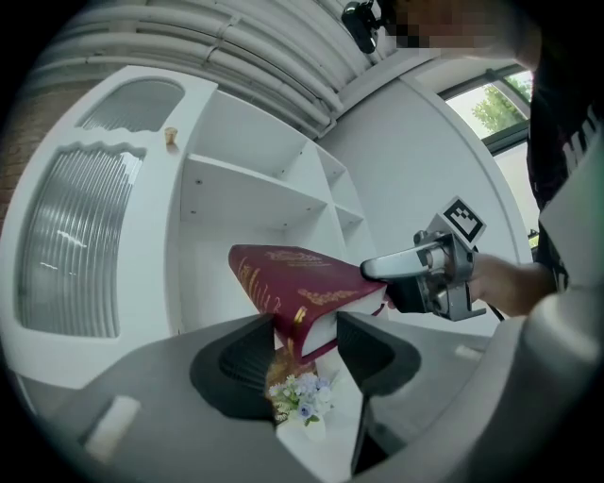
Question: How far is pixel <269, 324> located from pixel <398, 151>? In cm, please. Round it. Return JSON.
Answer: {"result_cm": 117}

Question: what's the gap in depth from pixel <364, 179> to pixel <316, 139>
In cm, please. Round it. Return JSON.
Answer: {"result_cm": 30}

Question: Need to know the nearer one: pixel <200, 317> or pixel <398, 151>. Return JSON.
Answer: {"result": "pixel <200, 317>"}

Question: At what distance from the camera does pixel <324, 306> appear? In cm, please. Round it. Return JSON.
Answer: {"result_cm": 10}

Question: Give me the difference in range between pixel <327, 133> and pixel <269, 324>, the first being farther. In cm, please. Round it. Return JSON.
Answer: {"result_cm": 110}

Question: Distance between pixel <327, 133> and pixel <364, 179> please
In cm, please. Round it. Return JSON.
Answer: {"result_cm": 70}

